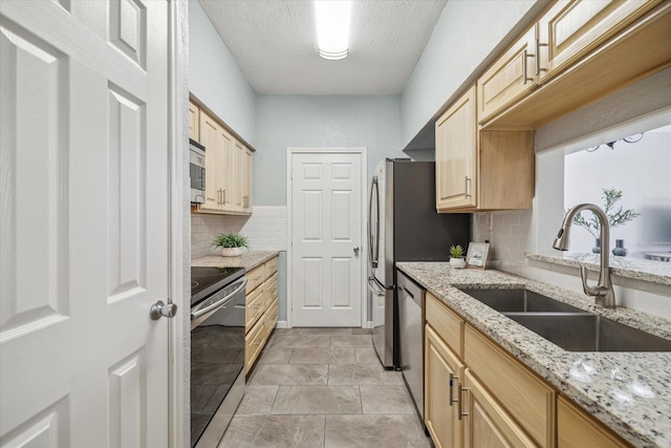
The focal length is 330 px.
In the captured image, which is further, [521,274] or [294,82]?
[294,82]

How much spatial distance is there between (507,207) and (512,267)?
433 millimetres

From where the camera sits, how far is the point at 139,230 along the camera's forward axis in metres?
1.03

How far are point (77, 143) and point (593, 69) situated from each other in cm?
156

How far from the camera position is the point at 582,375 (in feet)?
2.36

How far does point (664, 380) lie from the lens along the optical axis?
0.69m

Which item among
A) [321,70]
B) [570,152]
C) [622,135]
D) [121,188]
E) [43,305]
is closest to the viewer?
[43,305]

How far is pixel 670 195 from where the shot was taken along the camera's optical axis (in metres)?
1.26

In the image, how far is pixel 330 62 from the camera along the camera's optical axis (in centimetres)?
308

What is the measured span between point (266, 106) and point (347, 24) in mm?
1654

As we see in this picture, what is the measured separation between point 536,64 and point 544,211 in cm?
86

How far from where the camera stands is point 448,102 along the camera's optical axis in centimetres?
225

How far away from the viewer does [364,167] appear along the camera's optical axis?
3.86 metres

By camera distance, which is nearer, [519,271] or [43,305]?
[43,305]

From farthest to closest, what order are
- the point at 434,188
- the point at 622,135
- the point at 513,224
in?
the point at 434,188 > the point at 513,224 > the point at 622,135

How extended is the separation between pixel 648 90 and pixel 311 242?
313 centimetres

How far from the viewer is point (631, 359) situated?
80 cm

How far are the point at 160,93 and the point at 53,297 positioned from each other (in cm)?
76

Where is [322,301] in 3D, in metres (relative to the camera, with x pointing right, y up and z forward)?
(-0.15, -0.92, 3.90)

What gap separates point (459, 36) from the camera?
2020 millimetres

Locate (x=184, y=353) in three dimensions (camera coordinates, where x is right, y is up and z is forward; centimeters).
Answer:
(-60, -51, 131)

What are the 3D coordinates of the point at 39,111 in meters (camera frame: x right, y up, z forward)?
(-0.62, 0.23, 0.69)

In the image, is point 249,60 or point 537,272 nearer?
point 537,272
